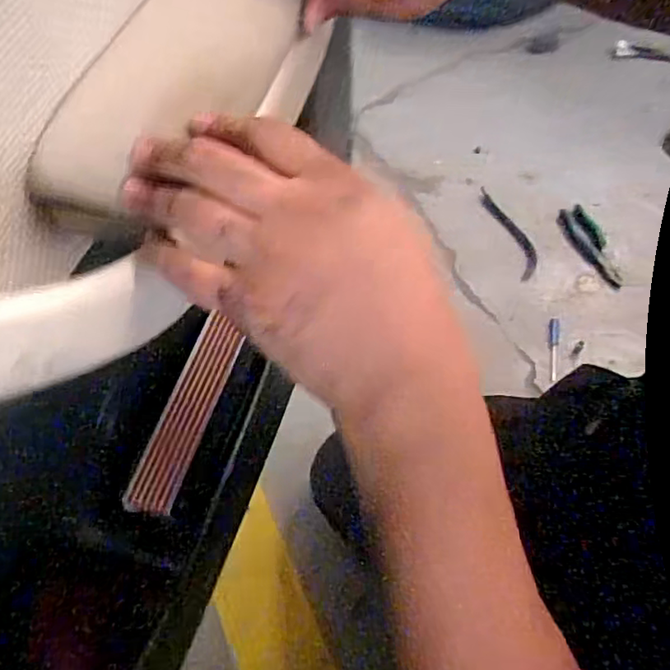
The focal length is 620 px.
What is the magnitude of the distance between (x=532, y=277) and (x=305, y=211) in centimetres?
103.4

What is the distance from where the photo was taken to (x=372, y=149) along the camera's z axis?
138.4cm

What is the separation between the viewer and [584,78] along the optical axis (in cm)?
140.2

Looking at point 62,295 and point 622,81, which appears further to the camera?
point 622,81

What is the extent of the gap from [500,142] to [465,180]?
13.1 centimetres

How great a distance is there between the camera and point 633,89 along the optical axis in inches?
52.79

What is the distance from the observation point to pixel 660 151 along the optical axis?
131.1 cm

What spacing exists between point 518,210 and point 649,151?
31.2 cm

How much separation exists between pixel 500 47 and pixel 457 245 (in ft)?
1.876

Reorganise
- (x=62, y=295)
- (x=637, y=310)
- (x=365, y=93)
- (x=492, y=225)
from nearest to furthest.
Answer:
(x=62, y=295)
(x=637, y=310)
(x=492, y=225)
(x=365, y=93)

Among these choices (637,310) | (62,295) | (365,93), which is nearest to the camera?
(62,295)

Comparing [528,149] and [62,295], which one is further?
[528,149]

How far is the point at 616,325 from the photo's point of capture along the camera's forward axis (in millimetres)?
1117

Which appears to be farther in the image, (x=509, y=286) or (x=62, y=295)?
(x=509, y=286)

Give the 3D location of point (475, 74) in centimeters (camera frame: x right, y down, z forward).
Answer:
(33.6, -62.4, 147.6)

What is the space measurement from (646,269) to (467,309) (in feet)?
1.162

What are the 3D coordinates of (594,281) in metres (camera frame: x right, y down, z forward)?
(0.499, -0.102, 1.183)

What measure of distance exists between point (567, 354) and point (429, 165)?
537 millimetres

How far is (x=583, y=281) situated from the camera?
1.187 metres

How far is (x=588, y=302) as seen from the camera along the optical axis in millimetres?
1152

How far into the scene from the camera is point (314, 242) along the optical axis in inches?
9.81

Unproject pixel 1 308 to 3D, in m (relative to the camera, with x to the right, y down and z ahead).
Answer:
(-0.120, -0.010, 0.221)

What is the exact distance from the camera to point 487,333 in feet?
3.722
